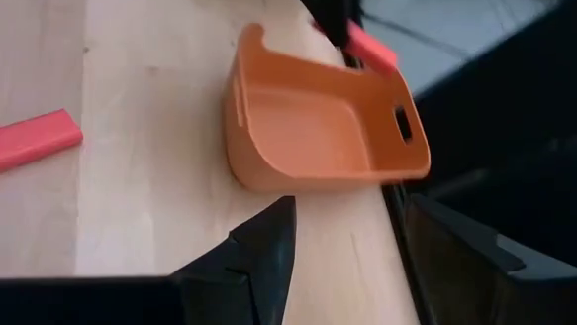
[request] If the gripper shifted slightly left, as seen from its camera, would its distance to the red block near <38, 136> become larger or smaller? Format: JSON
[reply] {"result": "smaller"}
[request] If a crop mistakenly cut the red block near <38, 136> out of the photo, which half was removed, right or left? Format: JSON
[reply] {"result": "left"}
